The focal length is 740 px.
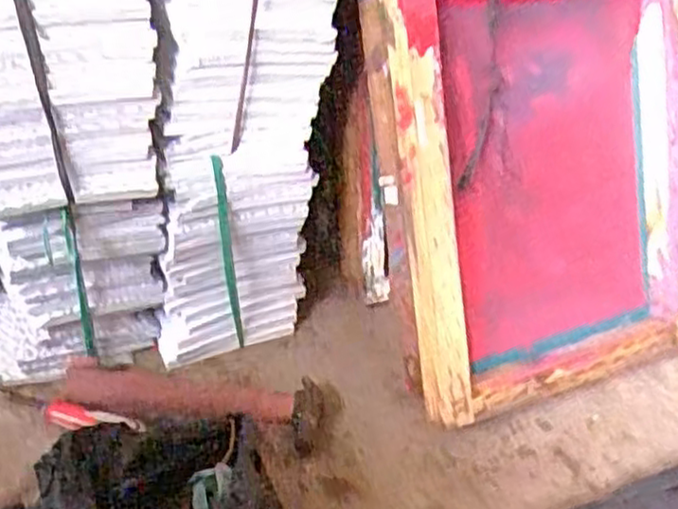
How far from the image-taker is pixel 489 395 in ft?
2.538

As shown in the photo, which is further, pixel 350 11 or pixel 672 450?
pixel 672 450

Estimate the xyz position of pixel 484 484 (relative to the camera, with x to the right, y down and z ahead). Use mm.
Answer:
(148, 234, 754)

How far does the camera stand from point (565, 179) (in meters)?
0.848

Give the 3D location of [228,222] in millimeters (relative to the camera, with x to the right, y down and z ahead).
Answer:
(-115, -34, 769)

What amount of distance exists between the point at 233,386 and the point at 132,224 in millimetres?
233

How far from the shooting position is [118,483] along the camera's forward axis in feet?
1.986

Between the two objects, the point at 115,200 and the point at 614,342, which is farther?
the point at 614,342

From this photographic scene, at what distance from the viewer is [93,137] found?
64.5 centimetres

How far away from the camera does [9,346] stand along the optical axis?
77.5cm

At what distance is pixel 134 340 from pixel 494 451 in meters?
0.402

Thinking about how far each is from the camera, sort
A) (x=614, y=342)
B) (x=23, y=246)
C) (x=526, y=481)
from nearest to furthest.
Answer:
(x=23, y=246)
(x=526, y=481)
(x=614, y=342)

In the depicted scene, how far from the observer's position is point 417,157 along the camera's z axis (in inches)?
27.89

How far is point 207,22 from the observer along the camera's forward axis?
639 millimetres

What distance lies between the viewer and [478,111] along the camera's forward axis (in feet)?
2.496

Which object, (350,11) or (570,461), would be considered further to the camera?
(570,461)

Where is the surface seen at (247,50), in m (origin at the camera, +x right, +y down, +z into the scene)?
(-0.080, -0.178, 0.644)

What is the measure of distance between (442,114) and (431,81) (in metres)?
0.037

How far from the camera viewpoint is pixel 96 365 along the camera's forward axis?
780 millimetres

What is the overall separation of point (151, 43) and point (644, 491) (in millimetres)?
623

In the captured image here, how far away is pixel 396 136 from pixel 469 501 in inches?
14.62

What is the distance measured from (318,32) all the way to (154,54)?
0.163 m

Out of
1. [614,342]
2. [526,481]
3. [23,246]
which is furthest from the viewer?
[614,342]
